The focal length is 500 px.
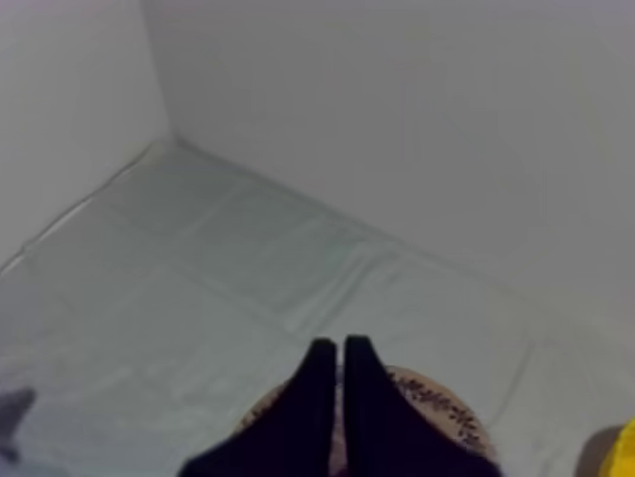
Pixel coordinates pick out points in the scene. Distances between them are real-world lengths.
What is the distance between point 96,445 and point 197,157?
52.8cm

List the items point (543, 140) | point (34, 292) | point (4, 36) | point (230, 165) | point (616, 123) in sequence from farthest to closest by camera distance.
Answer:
point (230, 165), point (34, 292), point (4, 36), point (543, 140), point (616, 123)

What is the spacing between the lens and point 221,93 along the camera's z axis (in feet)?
2.438

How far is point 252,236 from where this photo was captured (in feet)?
2.385

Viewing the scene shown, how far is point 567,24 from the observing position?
1.227 feet

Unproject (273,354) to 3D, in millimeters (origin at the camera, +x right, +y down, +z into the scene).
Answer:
(-56, 143, 597)

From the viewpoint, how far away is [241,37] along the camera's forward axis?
64.5cm

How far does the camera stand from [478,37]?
17.37 inches

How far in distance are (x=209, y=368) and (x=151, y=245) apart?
0.792ft

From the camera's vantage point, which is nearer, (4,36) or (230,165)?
(4,36)

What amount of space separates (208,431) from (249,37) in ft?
1.675

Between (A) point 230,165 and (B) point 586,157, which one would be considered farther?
(A) point 230,165

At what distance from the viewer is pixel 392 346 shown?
0.589 metres

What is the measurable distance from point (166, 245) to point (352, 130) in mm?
332

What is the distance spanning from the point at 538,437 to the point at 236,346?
1.252 ft

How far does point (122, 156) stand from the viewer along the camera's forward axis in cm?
84.3

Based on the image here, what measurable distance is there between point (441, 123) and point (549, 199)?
0.487 ft

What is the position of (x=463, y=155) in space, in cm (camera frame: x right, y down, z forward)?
(16.5, -9.5, 54.0)

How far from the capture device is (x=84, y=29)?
66.6cm

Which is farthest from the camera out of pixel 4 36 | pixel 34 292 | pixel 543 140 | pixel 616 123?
pixel 34 292

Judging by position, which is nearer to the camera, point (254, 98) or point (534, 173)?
point (534, 173)

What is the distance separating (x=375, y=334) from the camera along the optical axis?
603 millimetres

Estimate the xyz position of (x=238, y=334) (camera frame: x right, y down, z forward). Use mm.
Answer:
(-101, 122, 619)
